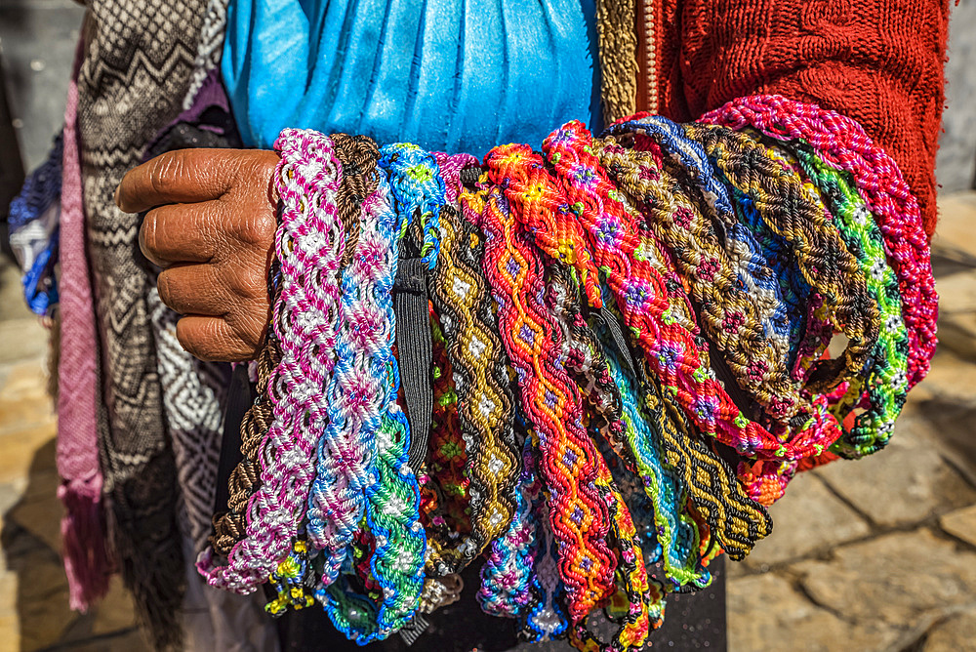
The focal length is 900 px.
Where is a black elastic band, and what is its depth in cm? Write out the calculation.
Location: (415, 351)
Edges: (409, 258), (419, 468)
Apparent span = sqrt((419 - 409)**2 + (468 - 258)**2) = 210 px
True span ~ 9.0 cm
Distance = focal length * true span / apparent span = 900 * 9.0 / 210 = 38.6 cm
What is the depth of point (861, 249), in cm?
36.2
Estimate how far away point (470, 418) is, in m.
0.375
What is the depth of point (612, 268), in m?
0.362
